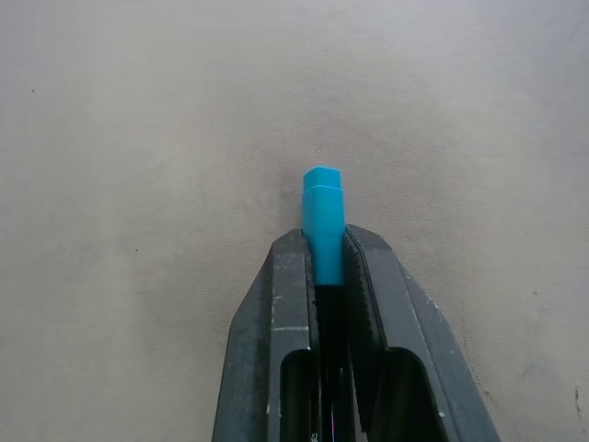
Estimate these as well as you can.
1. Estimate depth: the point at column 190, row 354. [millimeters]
That's 100 millimeters.
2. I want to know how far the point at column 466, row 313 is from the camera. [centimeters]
That's 10.1 centimeters.
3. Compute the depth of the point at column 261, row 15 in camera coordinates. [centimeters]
The camera is 13.8 centimeters from the point at column 261, row 15.
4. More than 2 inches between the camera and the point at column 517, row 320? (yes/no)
Yes.
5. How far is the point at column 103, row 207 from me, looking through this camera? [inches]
The camera is 4.6 inches from the point at column 103, row 207.
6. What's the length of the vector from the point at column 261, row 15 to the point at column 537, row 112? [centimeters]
10.4 centimeters or so.
